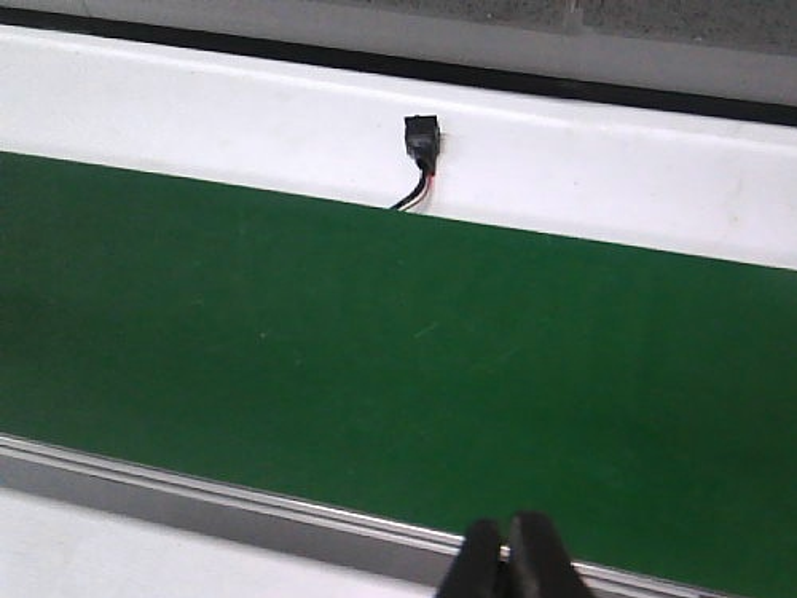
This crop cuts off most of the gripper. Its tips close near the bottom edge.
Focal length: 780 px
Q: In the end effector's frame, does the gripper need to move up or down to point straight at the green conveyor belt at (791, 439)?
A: Down
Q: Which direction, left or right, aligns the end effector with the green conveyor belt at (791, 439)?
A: Right
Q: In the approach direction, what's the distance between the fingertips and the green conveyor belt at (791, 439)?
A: 17.0 cm
